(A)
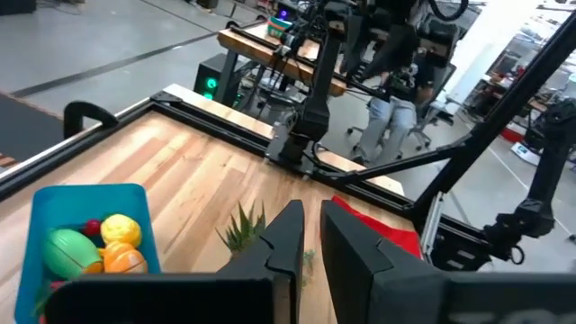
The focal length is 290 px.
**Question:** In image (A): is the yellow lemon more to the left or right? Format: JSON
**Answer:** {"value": "left"}

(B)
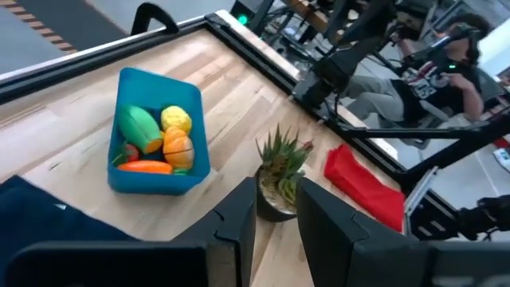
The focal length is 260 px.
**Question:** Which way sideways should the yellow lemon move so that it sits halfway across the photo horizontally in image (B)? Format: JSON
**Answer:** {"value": "right"}

